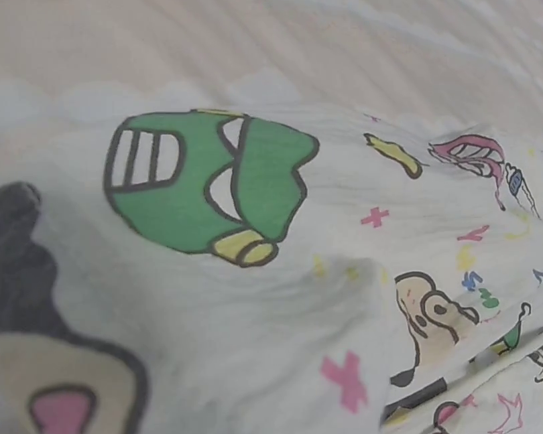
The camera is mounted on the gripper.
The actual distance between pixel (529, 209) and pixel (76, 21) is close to 23 cm.
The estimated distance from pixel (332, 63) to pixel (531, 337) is 17 cm.
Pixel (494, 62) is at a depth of 24 cm.
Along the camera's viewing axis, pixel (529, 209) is 16 cm out.
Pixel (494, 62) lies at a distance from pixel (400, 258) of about 23 cm.
